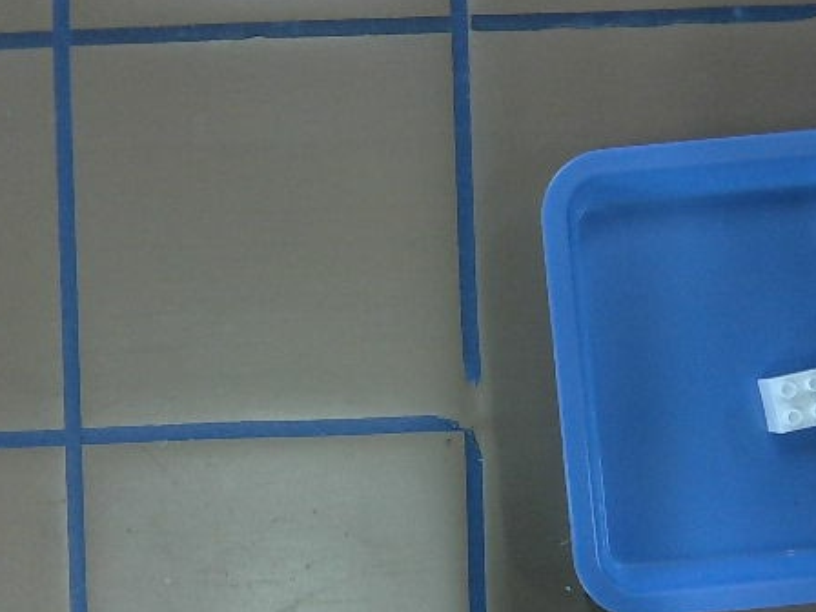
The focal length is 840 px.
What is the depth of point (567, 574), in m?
0.509
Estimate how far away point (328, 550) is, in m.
0.511
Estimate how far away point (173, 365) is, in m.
0.512
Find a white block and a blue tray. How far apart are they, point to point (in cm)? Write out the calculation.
White block: pixel (798, 401), depth ≈ 48.7 cm
Blue tray: pixel (718, 265), depth ≈ 50.7 cm
Offset in the image plane ≈ 9.1 cm
Depth offset = 50.7 - 48.7 = 2.0 cm
Distance = sqrt(offset in the image plane^2 + depth offset^2) = sqrt(9.1^2 + 2.0^2) = 9.3 cm
